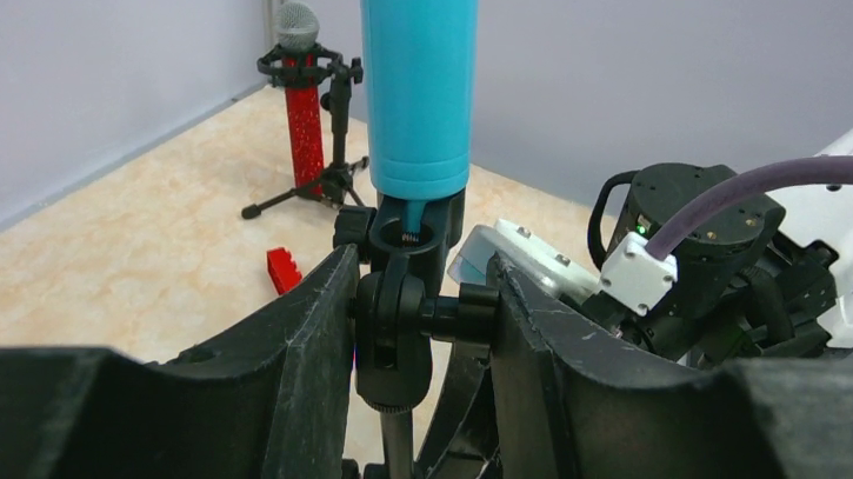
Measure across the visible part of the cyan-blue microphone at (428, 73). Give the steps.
Physical span: about 3.0 cm
Opposite edges: (366, 73), (473, 73)
Apparent span = 473 - 366 = 107 px
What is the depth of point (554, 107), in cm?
73.4
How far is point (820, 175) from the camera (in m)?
0.123
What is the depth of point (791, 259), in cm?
27.8
